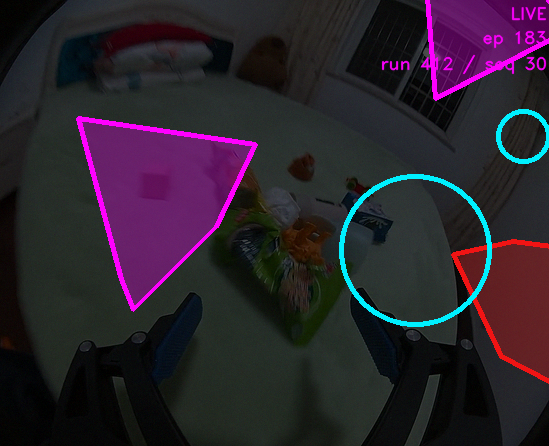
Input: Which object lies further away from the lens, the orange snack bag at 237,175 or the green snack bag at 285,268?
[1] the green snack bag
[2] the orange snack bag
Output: [2]
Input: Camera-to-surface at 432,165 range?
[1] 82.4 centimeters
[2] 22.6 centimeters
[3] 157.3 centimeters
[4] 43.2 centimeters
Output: [3]
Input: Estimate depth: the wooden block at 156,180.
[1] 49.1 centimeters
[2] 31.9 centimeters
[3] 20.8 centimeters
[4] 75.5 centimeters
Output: [3]
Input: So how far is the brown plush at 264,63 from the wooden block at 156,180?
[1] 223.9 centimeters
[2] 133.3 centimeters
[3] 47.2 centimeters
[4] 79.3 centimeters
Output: [1]
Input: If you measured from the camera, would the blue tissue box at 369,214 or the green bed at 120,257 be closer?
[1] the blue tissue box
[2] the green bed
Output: [2]
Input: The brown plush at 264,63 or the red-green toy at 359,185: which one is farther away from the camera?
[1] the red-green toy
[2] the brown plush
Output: [2]
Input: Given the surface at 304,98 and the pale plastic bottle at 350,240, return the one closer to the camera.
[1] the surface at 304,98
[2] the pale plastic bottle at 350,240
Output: [2]
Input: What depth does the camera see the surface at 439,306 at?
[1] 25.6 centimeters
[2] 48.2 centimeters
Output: [1]
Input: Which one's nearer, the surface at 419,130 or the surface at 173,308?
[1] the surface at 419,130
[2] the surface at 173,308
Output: [2]
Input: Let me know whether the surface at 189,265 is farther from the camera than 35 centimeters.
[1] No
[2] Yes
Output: [1]
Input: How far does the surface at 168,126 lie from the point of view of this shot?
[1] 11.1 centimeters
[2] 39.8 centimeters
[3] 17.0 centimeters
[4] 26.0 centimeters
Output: [2]
